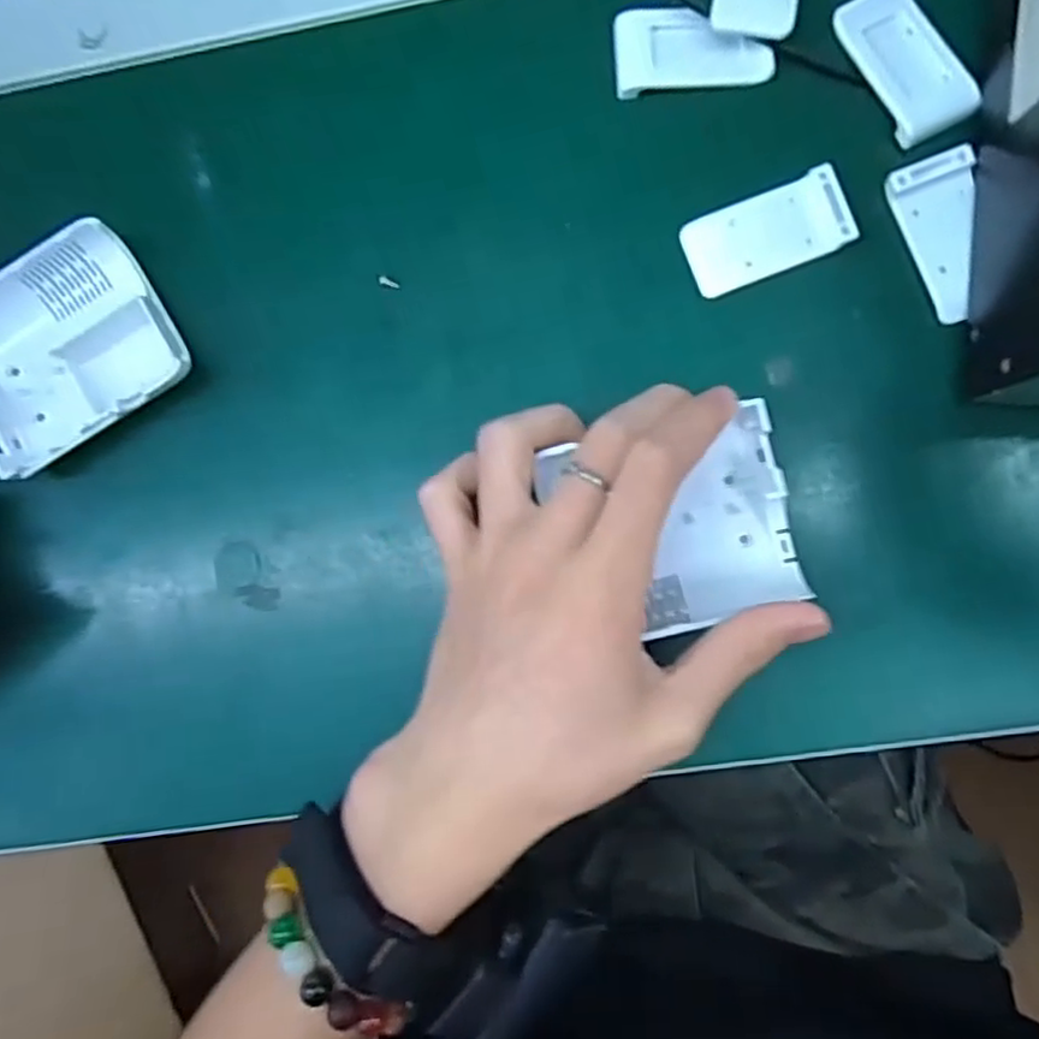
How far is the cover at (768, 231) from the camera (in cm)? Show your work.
Opposite edges: (689, 268), (846, 199)
Real span ≈ 6.0 cm
Span in the image = √((846 − 689)² + (268 − 199)²) = 171 px
Focal length ≈ 790 px
Depth = focal length × real span / span in the image = 790 × 6.0 / 171 = 27.7 cm
